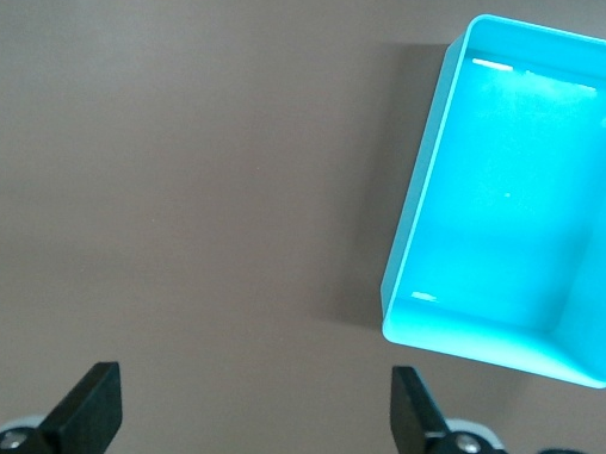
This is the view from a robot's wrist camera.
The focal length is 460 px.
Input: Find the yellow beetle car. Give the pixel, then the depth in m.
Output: yellow beetle car not found
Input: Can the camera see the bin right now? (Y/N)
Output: Y
